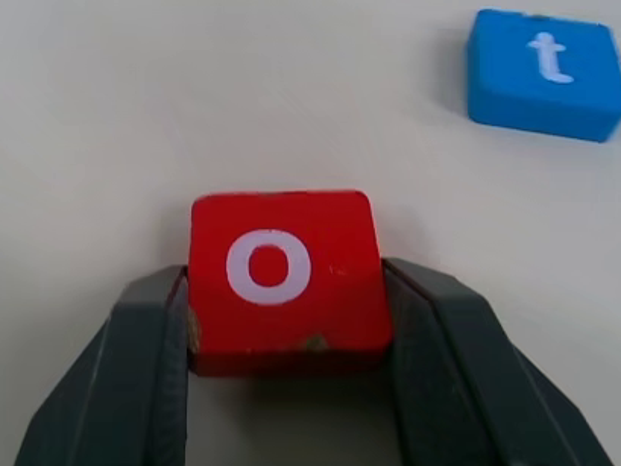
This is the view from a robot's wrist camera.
point (216, 242) distance from viewpoint	9.7 centimetres
point (416, 324) z distance from camera	8.3 centimetres
point (356, 328) camera distance	9.0 centimetres
point (535, 419) z-depth	6.4 centimetres
foreground pick, point (111, 366) vs point (211, 293)	point (111, 366)
